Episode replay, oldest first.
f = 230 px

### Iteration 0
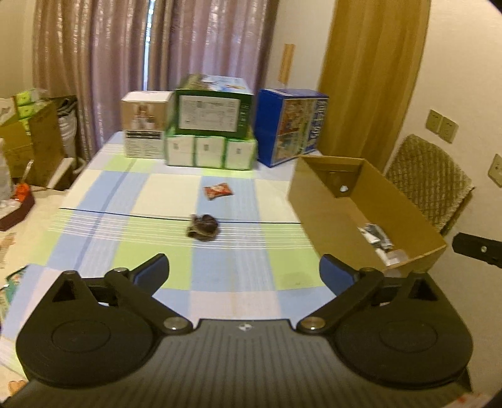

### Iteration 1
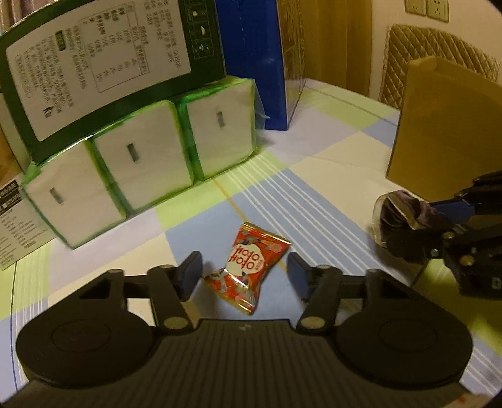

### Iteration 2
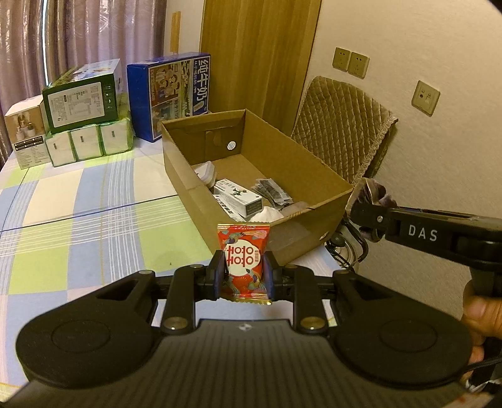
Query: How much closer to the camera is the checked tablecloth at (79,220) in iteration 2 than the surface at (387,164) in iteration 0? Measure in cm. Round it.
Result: 63 centimetres
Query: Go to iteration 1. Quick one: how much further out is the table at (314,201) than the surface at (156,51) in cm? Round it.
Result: Around 6 centimetres
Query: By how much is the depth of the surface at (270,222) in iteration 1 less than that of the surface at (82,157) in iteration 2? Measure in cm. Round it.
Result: 32 centimetres
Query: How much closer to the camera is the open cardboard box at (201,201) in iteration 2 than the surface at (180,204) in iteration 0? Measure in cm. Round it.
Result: 19 centimetres
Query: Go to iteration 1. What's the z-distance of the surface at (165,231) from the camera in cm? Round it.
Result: Around 21 centimetres
